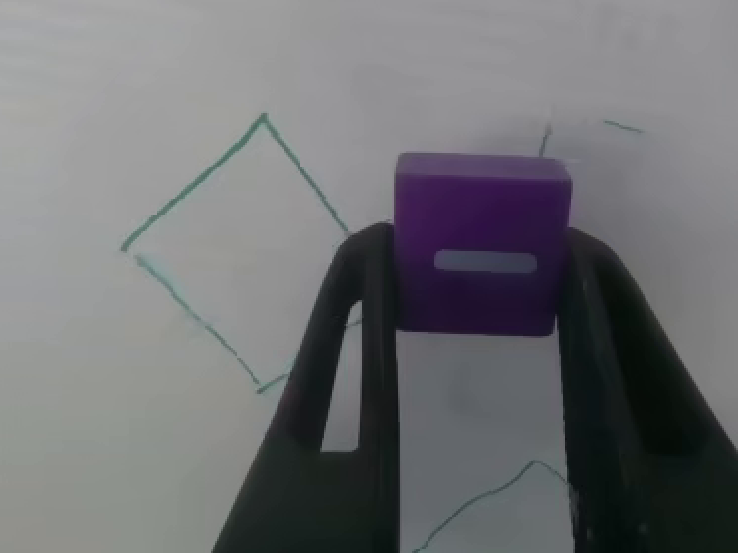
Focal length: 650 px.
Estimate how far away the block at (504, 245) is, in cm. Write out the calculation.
Real size ≈ 2.9 cm
Edges: (394, 241), (565, 248)
Size in pixels = √((565 − 394)² + (248 − 241)²) = 171 px
Depth = focal length × real size / size in pixels = 650 × 2.9 / 171 = 11.0 cm
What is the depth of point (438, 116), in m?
0.14
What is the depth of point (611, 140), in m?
0.14
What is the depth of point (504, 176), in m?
0.11
